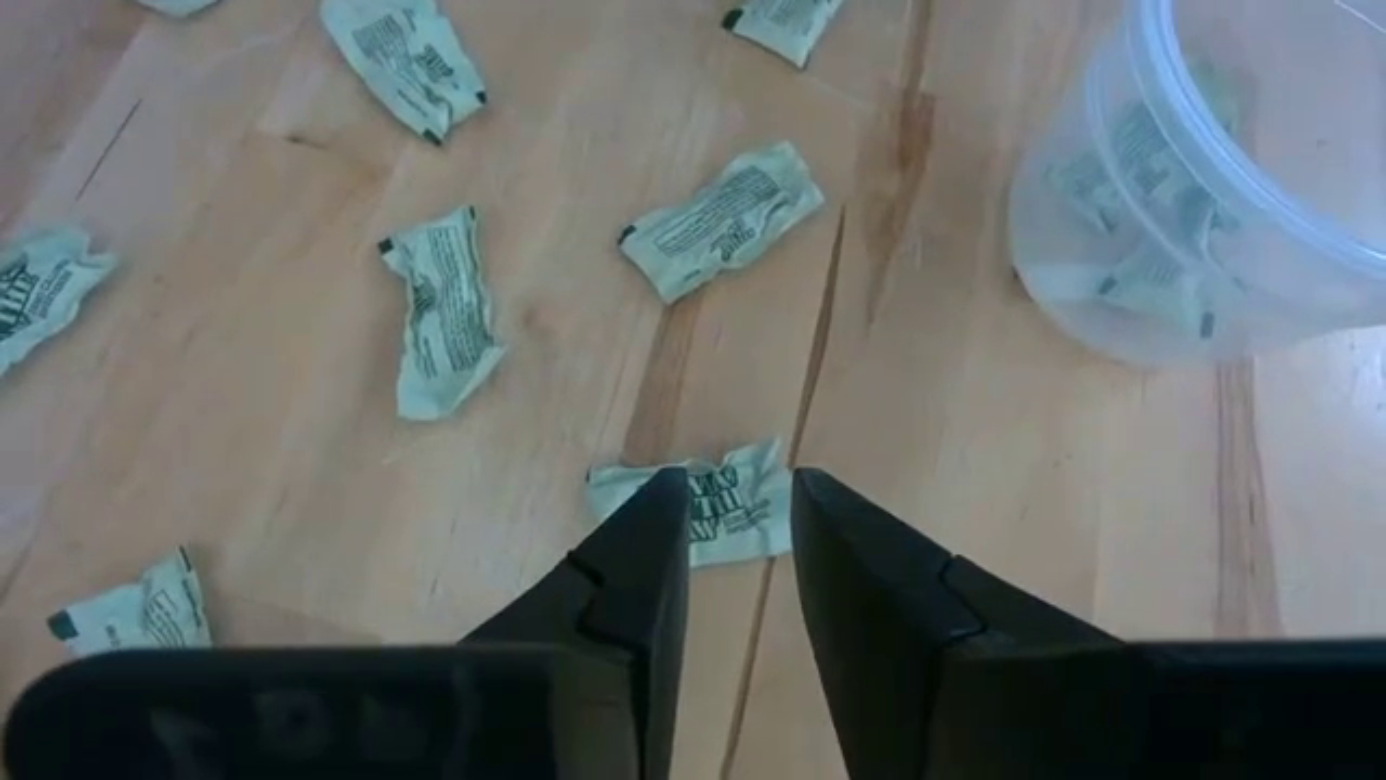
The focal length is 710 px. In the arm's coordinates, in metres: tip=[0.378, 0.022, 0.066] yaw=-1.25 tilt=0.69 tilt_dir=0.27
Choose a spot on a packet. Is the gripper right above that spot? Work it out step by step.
Packet: pixel (704, 503)
Where the gripper would land: (719, 553)
Error right in the image ≈ -0.003 m
Error up in the image ≈ 0.012 m
Image right, in the arm's axes = (cos(yaw), sin(yaw)) = (cos(-1.25), sin(-1.25)) = (0.315, -0.949)
Image up, in the arm's axes = (-sin(yaw), cos(yaw)) = (0.949, 0.315)
Move = error right × image right + error up × image up = -0.003 × (0.315, -0.949) + 0.012 × (0.949, 0.315) = (0.010, 0.007) m
Goal = tip + move = (0.378, 0.022) + (0.010, 0.007) = (0.388, 0.029) m
Length of the move = √(0.010² + 0.007²) = 0.012 m
Lined up (within 0.02 m)? 0.012 < 0.02, so yes
